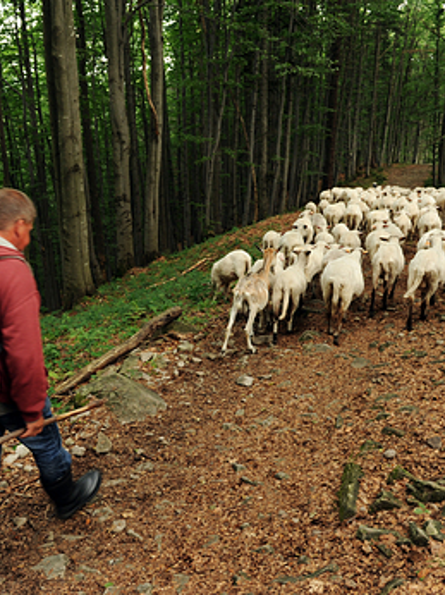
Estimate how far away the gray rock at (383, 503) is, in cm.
349.6
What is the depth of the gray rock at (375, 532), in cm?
322.9
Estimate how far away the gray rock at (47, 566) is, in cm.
335.2
